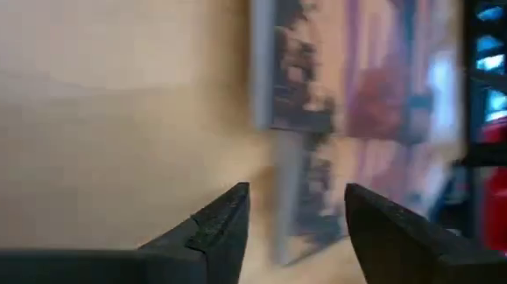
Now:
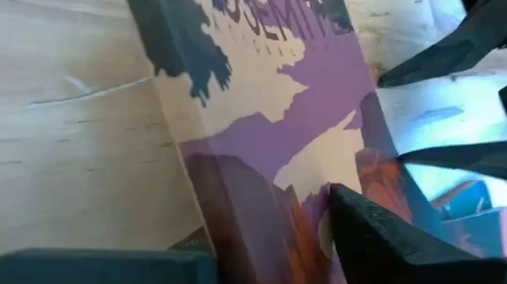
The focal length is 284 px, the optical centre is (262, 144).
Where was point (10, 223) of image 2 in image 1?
out of view
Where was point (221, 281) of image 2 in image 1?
on the gripper
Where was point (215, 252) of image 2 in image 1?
on the gripper
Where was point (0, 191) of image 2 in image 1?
out of view
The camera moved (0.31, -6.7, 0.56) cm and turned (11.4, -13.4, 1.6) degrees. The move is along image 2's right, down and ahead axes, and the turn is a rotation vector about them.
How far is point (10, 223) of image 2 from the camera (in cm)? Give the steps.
Match in image 1: out of view, so can't triangulate
Depth by eye ≈ 8.3 cm
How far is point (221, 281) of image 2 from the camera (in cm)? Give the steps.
Match in image 1: it moves with the camera, so can't triangulate
Depth by eye ≈ 5.1 cm
